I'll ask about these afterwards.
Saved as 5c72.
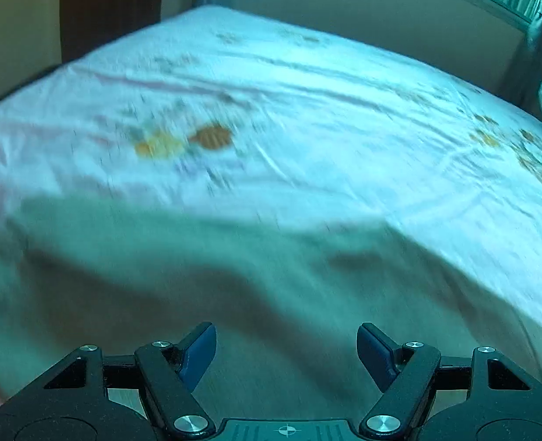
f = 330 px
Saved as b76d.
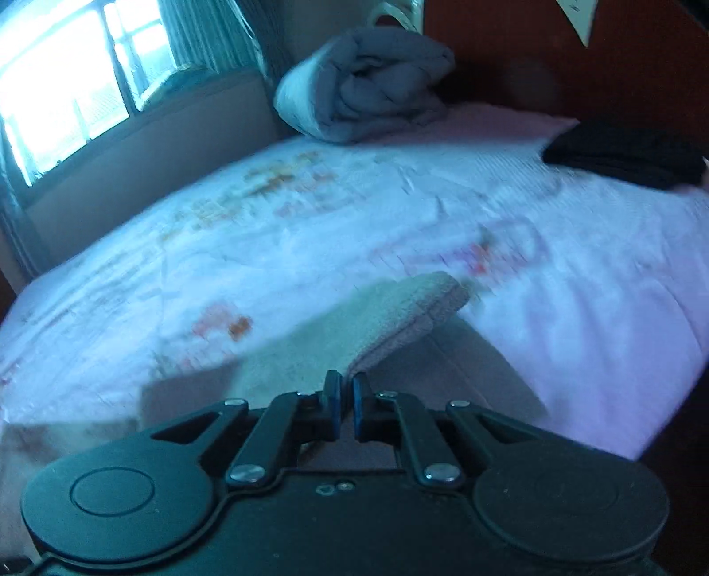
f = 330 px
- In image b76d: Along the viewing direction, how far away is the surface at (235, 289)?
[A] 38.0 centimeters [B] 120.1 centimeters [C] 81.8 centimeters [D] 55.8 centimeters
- A
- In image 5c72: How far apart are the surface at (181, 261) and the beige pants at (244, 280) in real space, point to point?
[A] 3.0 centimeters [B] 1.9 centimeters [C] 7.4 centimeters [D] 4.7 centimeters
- D
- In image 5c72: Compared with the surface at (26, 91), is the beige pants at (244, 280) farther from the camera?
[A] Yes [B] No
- B
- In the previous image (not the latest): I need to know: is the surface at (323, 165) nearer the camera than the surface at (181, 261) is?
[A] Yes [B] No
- B
